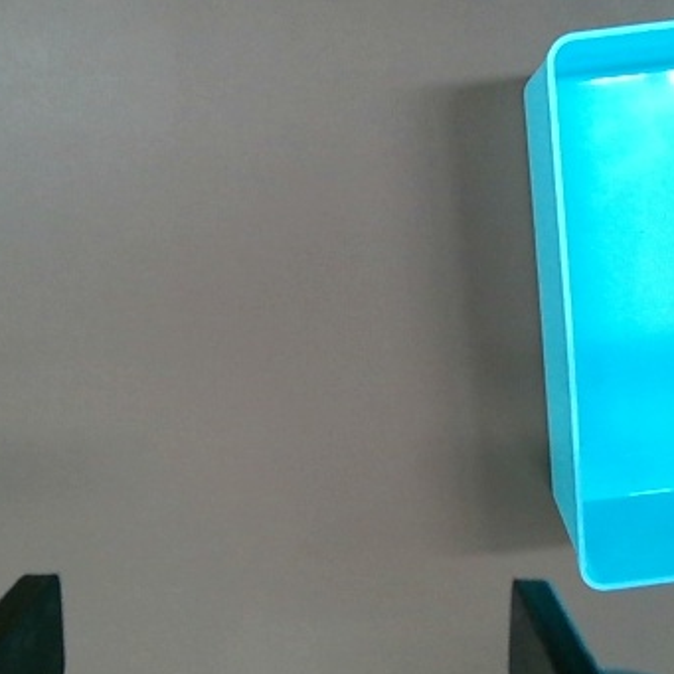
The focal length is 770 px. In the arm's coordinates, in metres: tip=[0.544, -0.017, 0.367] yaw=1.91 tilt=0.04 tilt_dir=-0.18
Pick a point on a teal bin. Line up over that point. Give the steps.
Teal bin: at (560, 335)
Where the gripper would land: (333, 320)
Gap right in the image ≈ 0.138 m
Gap up in the image ≈ 0.001 m
Image right, in the arm's axes = (cos(yaw), sin(yaw)) = (cos(1.91), sin(1.91)) = (-0.333, 0.943)
Image up, in the arm's axes = (-sin(yaw), cos(yaw)) = (-0.943, -0.333)
Move = gap right × image right + gap up × image up = 0.138 × (-0.333, 0.943) + 0.001 × (-0.943, -0.333) = (-0.047, 0.130) m
New position = tip + move = (0.544, -0.017) + (-0.047, 0.130) = (0.497, 0.113) m
Distance to move = √((-0.047)² + 0.130²) = 0.138 m
Lined up before the move (within 0.02 m)? 0.138 ≥ 0.02, so no
